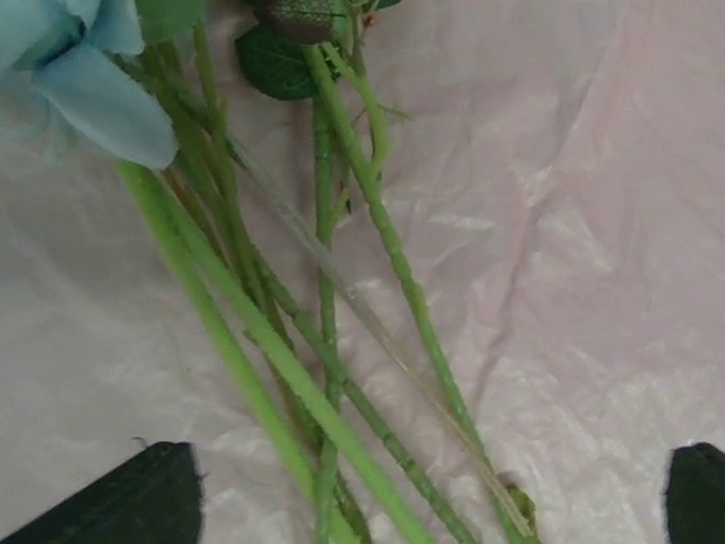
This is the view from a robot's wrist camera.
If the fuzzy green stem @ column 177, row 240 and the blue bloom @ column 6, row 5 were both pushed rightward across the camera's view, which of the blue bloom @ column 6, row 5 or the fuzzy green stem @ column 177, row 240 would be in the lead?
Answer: the fuzzy green stem
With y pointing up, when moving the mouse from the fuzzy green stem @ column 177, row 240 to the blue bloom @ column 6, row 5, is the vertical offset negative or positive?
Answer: positive
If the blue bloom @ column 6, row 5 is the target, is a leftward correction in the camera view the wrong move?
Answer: no
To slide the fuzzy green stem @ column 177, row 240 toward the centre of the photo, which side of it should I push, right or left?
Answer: left
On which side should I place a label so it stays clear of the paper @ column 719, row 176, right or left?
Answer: left
